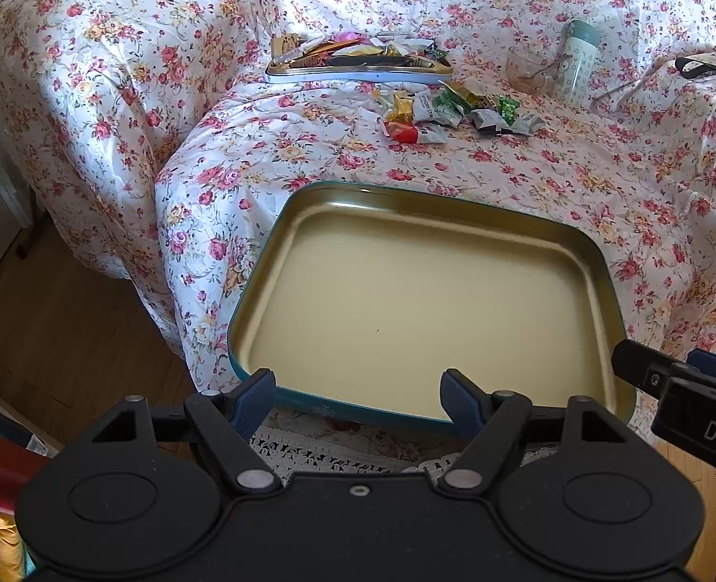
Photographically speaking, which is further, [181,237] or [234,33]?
[234,33]

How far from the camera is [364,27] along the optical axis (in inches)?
23.15

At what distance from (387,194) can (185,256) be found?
8.96 inches

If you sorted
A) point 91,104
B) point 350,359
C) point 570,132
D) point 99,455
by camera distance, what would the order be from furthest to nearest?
1. point 570,132
2. point 91,104
3. point 350,359
4. point 99,455

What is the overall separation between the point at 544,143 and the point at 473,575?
1.721ft

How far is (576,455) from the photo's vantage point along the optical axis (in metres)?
0.058

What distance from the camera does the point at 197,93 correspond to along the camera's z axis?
1.451ft

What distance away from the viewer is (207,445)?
0.068 metres

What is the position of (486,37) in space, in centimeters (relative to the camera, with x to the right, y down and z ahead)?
(26.1, -51.9, 54.6)

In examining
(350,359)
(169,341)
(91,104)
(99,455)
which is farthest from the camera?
(169,341)

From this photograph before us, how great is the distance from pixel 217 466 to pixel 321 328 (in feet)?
0.680

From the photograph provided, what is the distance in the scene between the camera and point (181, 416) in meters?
0.085

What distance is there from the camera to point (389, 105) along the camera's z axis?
1.472 feet

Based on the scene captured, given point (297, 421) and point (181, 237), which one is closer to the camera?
point (297, 421)

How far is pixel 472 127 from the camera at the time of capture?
0.429m

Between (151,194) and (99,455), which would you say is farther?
(151,194)

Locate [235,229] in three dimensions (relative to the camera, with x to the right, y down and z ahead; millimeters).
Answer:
(-119, -60, 326)

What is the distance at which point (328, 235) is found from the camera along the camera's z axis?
325mm

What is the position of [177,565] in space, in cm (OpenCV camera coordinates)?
(-2.7, 4.1, 3.5)

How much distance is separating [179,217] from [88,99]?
0.658 ft

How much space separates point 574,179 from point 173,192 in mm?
488

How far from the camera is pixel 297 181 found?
1.138 feet

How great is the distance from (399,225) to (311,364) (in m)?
0.162
